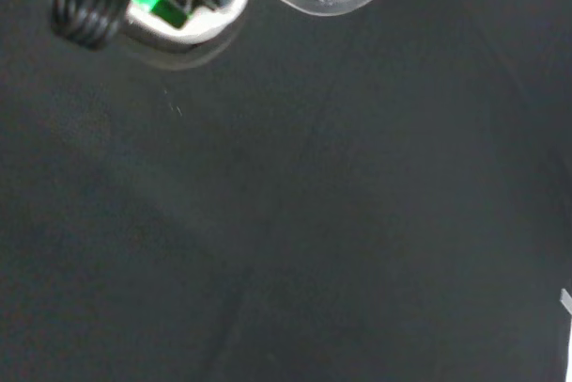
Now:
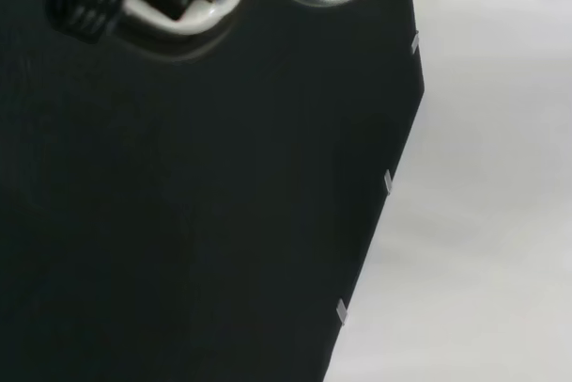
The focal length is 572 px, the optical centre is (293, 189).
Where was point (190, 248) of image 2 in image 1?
[374, 258]
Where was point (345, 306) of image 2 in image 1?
[570, 296]
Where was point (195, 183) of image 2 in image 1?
[363, 191]
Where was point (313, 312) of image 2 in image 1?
[533, 308]
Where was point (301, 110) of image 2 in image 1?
[460, 91]
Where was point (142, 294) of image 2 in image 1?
[337, 313]
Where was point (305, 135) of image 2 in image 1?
[471, 117]
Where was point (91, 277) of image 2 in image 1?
[282, 301]
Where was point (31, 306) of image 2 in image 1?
[233, 338]
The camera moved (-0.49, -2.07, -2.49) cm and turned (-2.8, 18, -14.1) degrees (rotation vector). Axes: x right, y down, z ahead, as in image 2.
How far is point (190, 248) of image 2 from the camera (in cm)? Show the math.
In image 1: (374, 258)
Lens distortion: small
Without the rotation = (374, 258) rotated by (2.8, -18, 14.1) degrees = (179, 226)
Disparity in y = 226 − 248 = -22 px
Pixels from centre = 226 − 189 = 37 px
Depth = (focal length × move down − pixels from centre × move ahead) / disparity = (572 × (-2.07) − 37 × (-2.49)) / (-22) = (-1184.04 − (-92.13)) / (-22) = -1091.91 / (-22) = 49.6 cm
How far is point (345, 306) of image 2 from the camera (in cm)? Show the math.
In image 1: (570, 296)
Lens distortion: small
Without the rotation = (570, 296) rotated by (2.8, -18, 14.1) degrees = (345, 297)
Disparity in y = 297 − 306 = -9 px, too small to triangulate
Depth ≈ 83.5 cm
